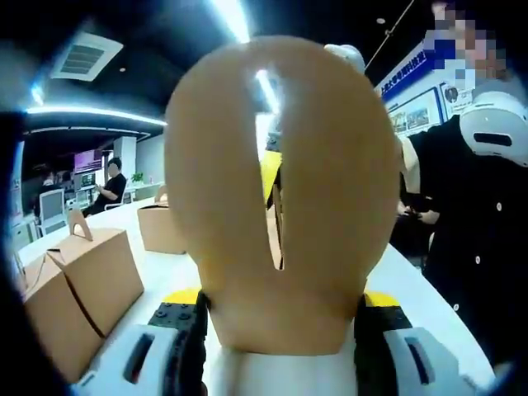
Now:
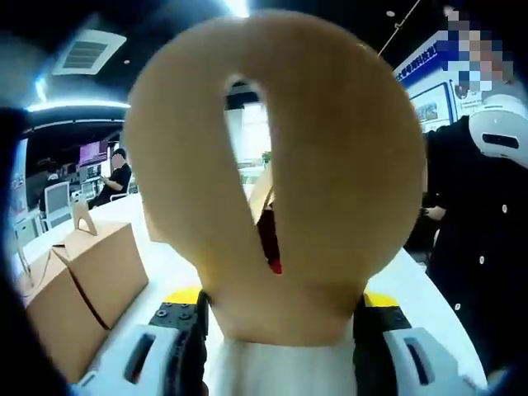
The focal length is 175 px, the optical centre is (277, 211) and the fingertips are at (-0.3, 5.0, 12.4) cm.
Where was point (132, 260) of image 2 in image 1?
[127, 267]
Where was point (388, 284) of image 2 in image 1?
[389, 286]
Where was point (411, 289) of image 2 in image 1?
[412, 292]
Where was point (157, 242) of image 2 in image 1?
[152, 252]
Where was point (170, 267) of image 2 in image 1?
[165, 277]
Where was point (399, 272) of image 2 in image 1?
[399, 275]
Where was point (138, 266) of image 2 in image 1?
[133, 274]
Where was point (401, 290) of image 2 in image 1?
[402, 292]
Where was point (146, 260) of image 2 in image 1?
[141, 268]
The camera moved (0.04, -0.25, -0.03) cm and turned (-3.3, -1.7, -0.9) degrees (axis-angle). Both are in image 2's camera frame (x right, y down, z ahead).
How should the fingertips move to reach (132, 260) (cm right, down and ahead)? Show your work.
In image 1: (127, 267)
Lens distortion: too large to triangulate
Estimated depth ≈ 14.3 cm
Right of the camera ≈ -16.7 cm
Down from the camera ≈ 5.6 cm
From the fingertips = (right, down, depth) − fingertips = (-16.7, 5.6, 14.3) − (-0.3, 5.0, 12.4) = (-16.4, 0.6, 1.9) cm
Between the fingers? no
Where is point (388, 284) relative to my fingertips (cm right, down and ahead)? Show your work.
In image 1: (389, 286)
Lens distortion: too large to triangulate
Estimated depth ≈ 17.6 cm
Right of the camera ≈ 14.2 cm
Down from the camera ≈ 9.3 cm
From the fingertips = (right, down, depth) − fingertips = (14.2, 9.3, 17.6) − (-0.3, 5.0, 12.4) = (14.5, 4.3, 5.2) cm
Between the fingers? no
